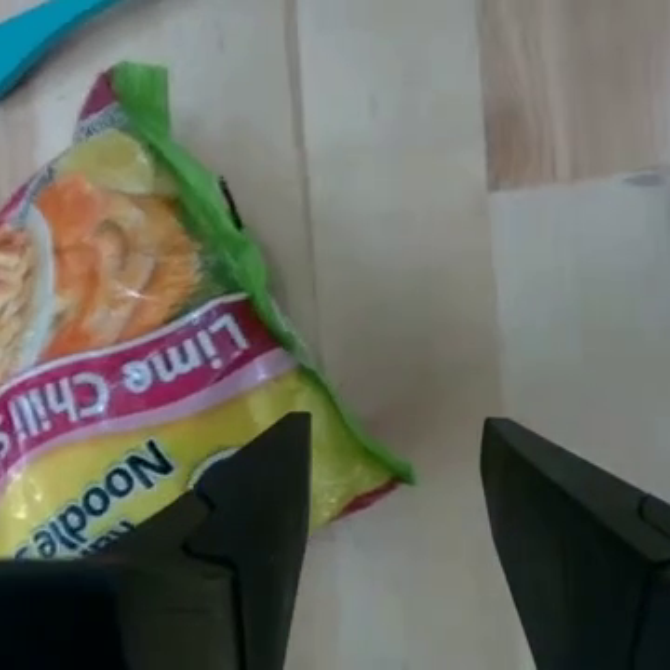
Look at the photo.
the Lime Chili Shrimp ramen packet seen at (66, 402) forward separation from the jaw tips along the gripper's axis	0.8 in.
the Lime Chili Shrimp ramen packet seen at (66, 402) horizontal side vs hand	Left.
